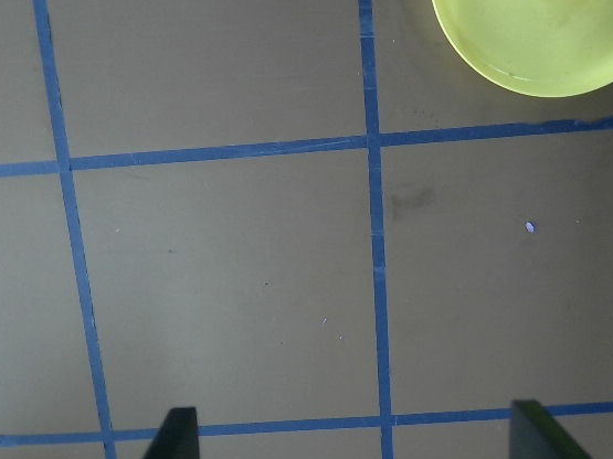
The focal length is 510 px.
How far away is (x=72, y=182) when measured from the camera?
0.412 metres

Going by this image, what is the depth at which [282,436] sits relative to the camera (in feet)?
1.487

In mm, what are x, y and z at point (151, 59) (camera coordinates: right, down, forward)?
(-118, -130, 389)

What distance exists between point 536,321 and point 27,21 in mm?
467

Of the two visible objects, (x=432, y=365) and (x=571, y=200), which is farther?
(x=432, y=365)

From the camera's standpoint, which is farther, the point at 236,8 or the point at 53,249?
the point at 53,249

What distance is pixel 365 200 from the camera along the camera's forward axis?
1.333 feet

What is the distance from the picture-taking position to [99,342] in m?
0.441

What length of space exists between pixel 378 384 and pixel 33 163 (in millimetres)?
337

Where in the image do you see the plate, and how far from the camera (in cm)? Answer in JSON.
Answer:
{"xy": [531, 38], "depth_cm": 37.2}

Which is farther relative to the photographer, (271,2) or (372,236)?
(372,236)

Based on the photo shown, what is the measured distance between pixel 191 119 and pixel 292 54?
92 millimetres

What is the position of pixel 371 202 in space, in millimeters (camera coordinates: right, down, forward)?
(52, -22, 406)

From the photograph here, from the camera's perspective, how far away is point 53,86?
0.396m

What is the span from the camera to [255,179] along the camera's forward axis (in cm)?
40.6

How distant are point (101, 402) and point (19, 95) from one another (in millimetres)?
266

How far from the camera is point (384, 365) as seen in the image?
435 mm

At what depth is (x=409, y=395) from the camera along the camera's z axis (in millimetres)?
440
